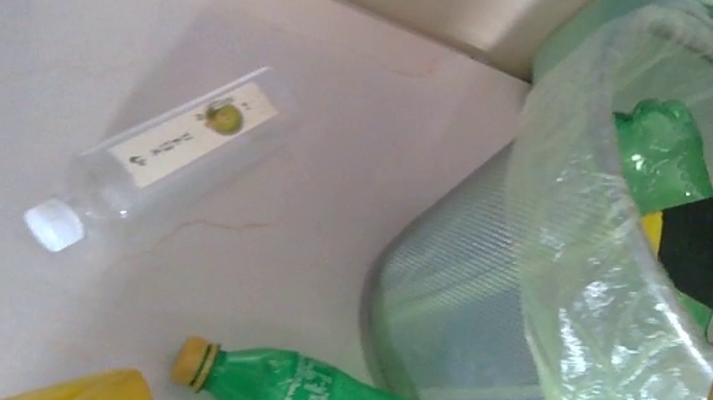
A box must be placed so both the translucent whitish plastic bottle at (129, 183) and the green bottle at (287, 399) are to its left in the image. Which one should it sit just beside, the translucent whitish plastic bottle at (129, 183) or the green bottle at (287, 399)?
The green bottle.
Which direction, left or right, would a camera pan that heads toward the translucent whitish plastic bottle at (129, 183)?
Left.
